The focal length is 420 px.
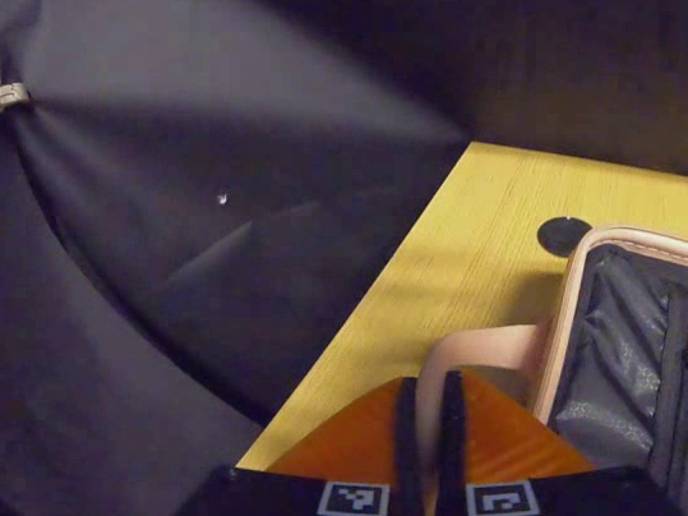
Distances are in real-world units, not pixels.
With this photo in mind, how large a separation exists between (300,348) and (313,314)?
1.93 inches

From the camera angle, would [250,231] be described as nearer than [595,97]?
No

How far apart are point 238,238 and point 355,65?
0.786 feet

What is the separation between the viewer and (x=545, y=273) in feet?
0.99

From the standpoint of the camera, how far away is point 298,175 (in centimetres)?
41.5

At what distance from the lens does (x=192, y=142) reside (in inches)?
14.10

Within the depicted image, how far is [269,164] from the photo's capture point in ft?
1.31

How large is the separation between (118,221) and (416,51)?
332 mm

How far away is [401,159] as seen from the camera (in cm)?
41.1

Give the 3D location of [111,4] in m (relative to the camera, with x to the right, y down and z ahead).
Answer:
(-0.236, -0.241, 0.264)

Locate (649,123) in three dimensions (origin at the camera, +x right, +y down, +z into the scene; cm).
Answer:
(26.3, -12.7, 26.4)

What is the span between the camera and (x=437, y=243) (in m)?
0.35

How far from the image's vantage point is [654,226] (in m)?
0.30

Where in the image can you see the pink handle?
(479, 351)

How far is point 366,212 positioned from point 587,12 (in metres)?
0.32

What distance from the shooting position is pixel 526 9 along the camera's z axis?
0.712 feet

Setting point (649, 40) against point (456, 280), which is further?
point (456, 280)

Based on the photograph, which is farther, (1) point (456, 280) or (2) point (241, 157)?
(2) point (241, 157)
